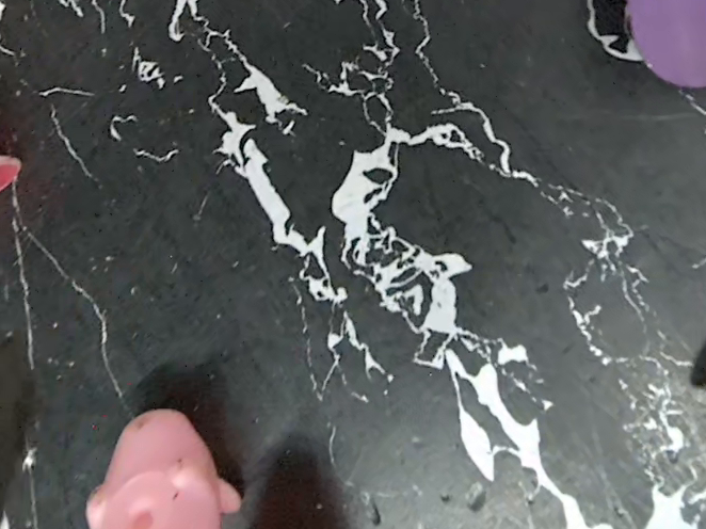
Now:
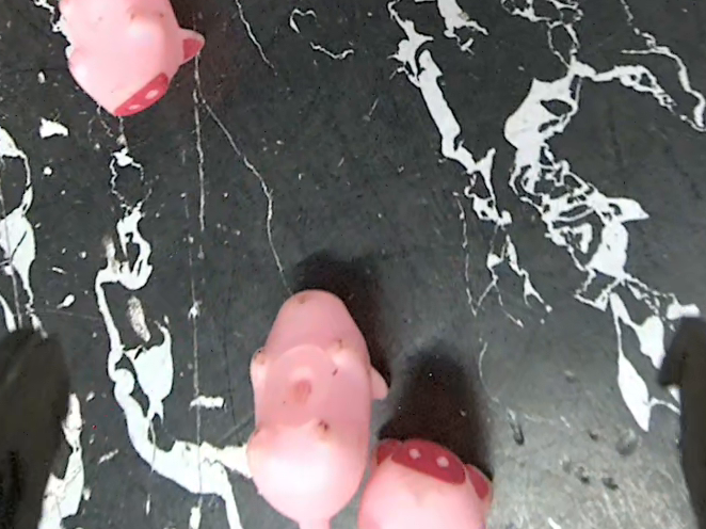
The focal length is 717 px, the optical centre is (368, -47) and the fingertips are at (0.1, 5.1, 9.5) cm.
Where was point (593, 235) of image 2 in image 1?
[424, 295]
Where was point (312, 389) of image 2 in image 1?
[153, 520]
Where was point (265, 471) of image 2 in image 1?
out of view
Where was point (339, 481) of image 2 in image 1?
out of view
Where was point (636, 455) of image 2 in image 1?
[485, 508]
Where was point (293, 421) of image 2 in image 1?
out of view
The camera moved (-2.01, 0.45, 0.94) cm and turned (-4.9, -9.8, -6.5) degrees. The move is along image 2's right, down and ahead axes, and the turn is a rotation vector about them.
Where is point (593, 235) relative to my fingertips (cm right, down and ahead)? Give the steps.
In image 1: (424, 295)
Lens distortion: small
Corrected for the turn = (424, 295) rotated by (4.9, 9.8, 6.5) degrees = (510, 240)
Disparity in x = 510 − 593 = -83 px
Pixels from centre = 510 − 368 = 142 px
Depth = (focal length × move right − pixels from centre × move ahead) ÷ disparity = (717 × (-2.01) − 142 × 0.94) ÷ (-83) = (-1441.17 − 133.48) ÷ (-83) = -1574.65 ÷ (-83) = 19.0 cm
Right of the camera ≈ 6.0 cm
Down from the camera ≈ 6.9 cm
From the fingertips = (right, down, depth) − fingertips = (6.0, 6.9, 19.0) − (0.1, 5.1, 9.5) = (5.9, 1.8, 9.5) cm
Between the fingers? no
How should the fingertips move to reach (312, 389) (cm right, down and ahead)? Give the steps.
In image 1: (153, 520)
Lens distortion: small
Corrected for the turn = (153, 520) rotated by (4.9, 9.8, 6.5) degrees = (237, 389)
Disparity in x = 237 − 312 = -75 px
Pixels from centre = 237 − 368 = -131 px
Depth = (focal length × move right − pixels from centre × move ahead) ÷ disparity = (717 × (-2.01) − (-131) × 0.94) ÷ (-75) = (-1441.17 − (-123.14)) ÷ (-75) = -1318.03 ÷ (-75) = 17.6 cm
Right of the camera ≈ -1.3 cm
Down from the camera ≈ 10.0 cm
From the fingertips = (right, down, depth) − fingertips = (-1.3, 10.0, 17.6) − (0.1, 5.1, 9.5) = (-1.4, 4.9, 8.1) cm
Between the fingers? no
